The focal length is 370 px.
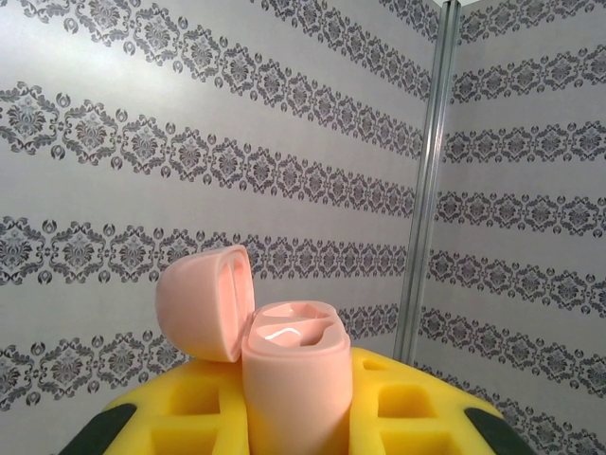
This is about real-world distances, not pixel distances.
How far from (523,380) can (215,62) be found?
777 mm

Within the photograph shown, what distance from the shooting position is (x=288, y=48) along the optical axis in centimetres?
58.6

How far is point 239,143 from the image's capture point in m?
0.545

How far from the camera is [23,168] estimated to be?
0.377 meters

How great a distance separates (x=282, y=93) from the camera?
0.587 meters

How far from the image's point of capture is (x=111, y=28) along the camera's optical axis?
416 mm

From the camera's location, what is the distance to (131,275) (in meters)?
0.461

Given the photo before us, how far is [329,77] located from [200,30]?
0.247 m

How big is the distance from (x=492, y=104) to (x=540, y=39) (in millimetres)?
139

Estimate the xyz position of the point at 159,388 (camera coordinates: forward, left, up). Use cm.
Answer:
(6.7, 2.5, -2.9)

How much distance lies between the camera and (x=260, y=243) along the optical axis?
591 mm

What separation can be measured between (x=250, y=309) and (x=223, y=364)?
0.055 feet

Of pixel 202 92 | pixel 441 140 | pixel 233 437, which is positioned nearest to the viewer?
pixel 233 437

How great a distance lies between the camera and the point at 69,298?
1.369ft

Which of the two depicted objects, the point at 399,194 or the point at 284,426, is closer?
the point at 284,426

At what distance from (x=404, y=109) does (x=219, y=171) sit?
48.2 cm

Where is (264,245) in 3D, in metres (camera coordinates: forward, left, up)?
(0.595, 0.051, -0.023)

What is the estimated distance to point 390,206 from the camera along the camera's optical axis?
0.814m

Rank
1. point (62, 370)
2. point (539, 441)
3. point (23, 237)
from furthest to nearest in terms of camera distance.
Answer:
point (539, 441) > point (62, 370) > point (23, 237)

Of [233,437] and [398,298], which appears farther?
[398,298]

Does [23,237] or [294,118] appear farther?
[294,118]

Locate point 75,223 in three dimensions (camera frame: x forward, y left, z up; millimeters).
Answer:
(414, 248, 8)

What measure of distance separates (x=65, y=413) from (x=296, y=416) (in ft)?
1.599
